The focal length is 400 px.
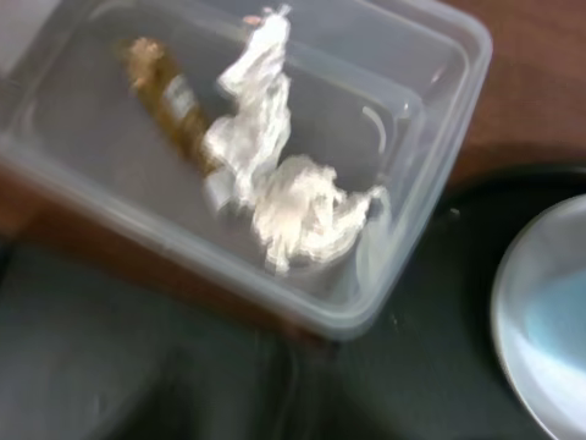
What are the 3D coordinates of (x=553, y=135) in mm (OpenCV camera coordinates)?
(202, -66, 327)

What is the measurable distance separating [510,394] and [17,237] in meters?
0.375

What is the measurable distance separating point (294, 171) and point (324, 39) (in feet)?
0.367

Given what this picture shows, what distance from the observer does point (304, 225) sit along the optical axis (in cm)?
27.6

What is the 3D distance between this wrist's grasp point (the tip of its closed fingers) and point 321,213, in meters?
0.190

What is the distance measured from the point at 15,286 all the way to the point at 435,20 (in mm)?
339

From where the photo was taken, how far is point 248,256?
11.36 inches

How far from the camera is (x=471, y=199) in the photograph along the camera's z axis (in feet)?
0.999

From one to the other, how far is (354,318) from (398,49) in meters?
0.195

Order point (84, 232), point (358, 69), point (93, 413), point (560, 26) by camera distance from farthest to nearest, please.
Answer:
point (560, 26) > point (358, 69) > point (84, 232) > point (93, 413)

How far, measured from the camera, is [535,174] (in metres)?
0.303

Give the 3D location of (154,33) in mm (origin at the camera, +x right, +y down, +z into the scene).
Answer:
(-119, -160, 330)

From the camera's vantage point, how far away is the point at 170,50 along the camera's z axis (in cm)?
32.7

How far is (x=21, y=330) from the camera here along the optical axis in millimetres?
270

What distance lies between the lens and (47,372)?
0.265 meters

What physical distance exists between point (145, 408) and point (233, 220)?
0.773ft

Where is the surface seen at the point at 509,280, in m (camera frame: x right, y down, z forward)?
(0.146, 0.041, 0.283)

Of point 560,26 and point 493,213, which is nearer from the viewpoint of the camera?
point 493,213

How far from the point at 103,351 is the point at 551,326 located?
0.305m

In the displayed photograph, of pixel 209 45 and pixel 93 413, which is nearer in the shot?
pixel 93 413

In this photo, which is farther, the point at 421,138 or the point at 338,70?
the point at 338,70

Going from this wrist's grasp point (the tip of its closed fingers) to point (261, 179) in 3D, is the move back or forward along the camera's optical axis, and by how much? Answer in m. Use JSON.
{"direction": "forward", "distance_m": 0.178}

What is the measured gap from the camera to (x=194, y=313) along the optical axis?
11.04 inches

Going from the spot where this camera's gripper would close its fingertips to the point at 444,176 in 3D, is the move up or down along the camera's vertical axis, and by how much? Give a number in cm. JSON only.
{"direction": "up", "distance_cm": 5.5}

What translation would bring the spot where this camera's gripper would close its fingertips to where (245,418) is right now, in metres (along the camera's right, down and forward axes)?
(-0.022, 0.102, 0.173)

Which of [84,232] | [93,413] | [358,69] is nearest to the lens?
[93,413]

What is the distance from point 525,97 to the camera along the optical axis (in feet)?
1.095
